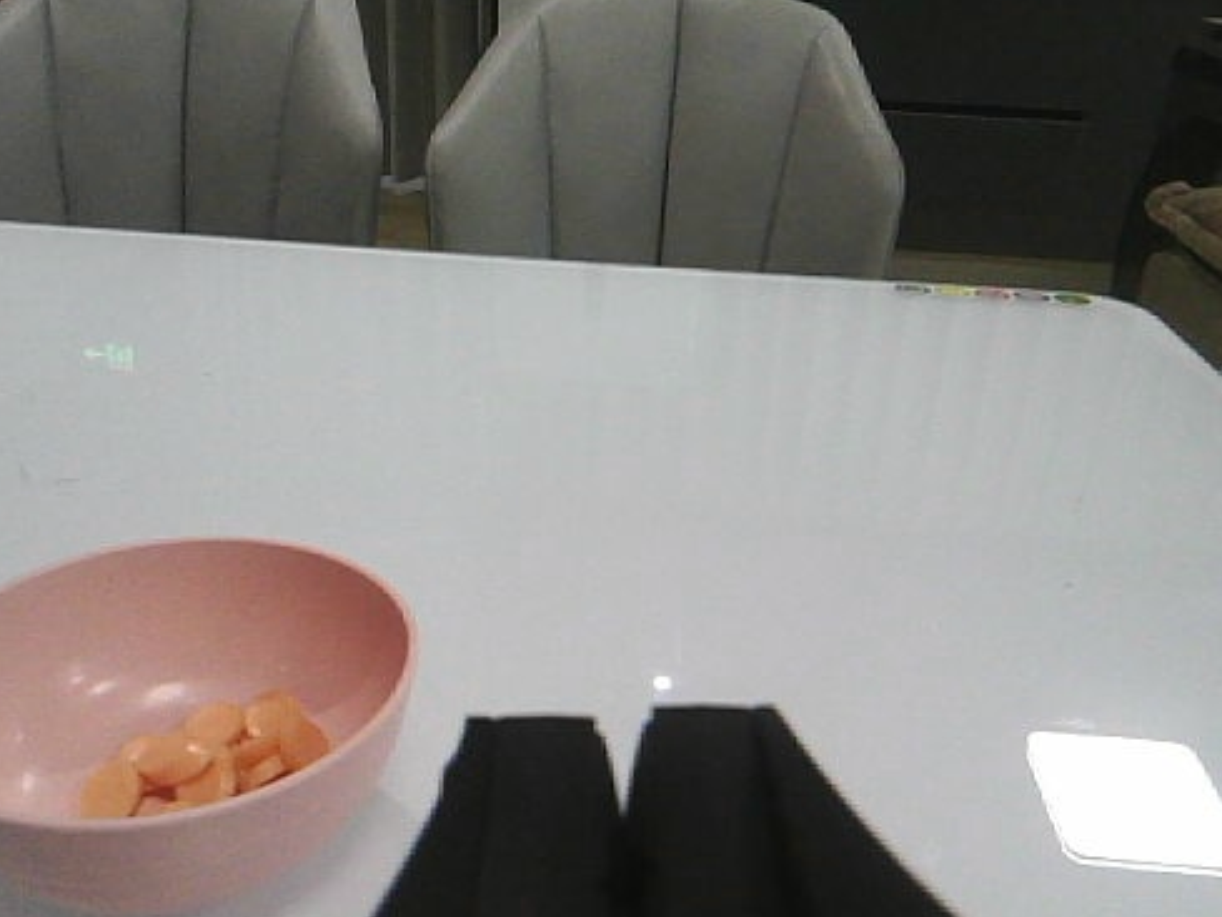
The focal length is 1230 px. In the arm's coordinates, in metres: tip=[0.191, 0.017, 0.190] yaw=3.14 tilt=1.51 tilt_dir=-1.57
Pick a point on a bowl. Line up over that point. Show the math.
Bowl: pixel (91, 652)
Going straight down, the gripper lands at: (625, 805)
Gap right in the image ≈ -0.153 m
Gap up in the image ≈ 0.219 m
Image right, in the arm's axes = (cos(yaw), sin(yaw)) = (cos(3.14), sin(3.14)) = (-1.000, 0.002)
Image up, in the arm's axes = (-sin(yaw), cos(yaw)) = (-0.002, -1.000)
Move = gap right × image right + gap up × image up = -0.153 × (-1.000, 0.002) + 0.219 × (-0.002, -1.000) = (0.153, -0.219) m
New position = tip + move = (0.191, 0.017) + (0.153, -0.219) = (0.344, -0.202) m
Distance to move = √(0.153² + (-0.219)²) = 0.267 m
Lined up before moving (within 0.02 m)? 0.267 ≥ 0.02, so no
